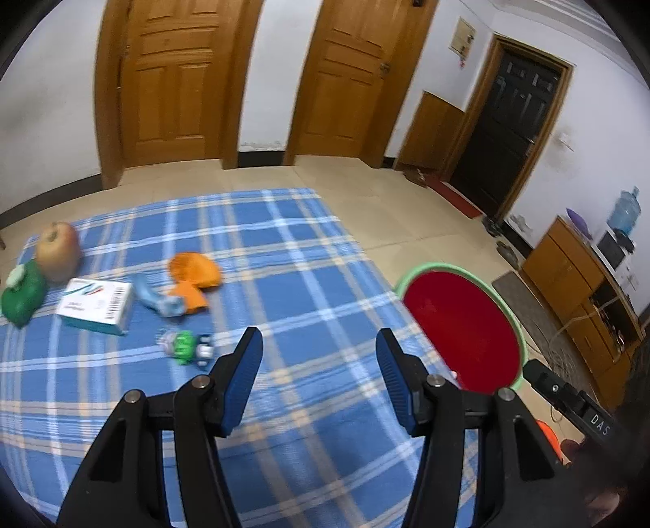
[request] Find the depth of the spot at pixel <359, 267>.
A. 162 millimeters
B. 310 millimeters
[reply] B.
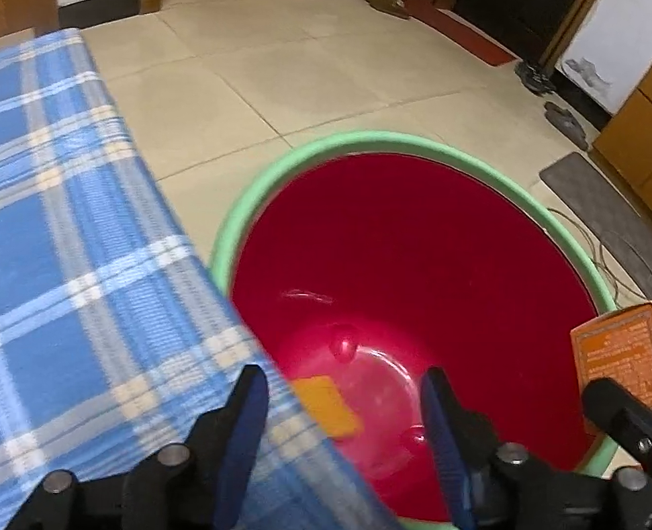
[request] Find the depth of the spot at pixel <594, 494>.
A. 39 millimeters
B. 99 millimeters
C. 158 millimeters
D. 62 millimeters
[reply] D.
